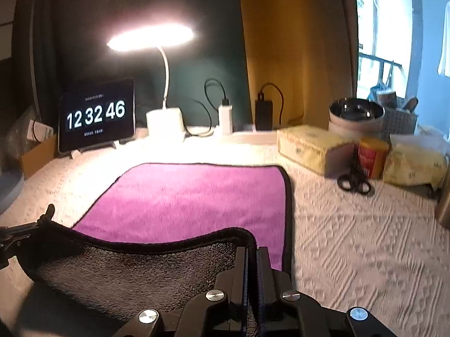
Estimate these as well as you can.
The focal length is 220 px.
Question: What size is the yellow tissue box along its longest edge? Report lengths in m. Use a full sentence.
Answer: At its longest, the yellow tissue box measures roughly 0.147 meters.

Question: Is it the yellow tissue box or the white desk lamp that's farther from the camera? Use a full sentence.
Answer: Between the yellow tissue box and the white desk lamp, the object deeper in the scene is the white desk lamp.

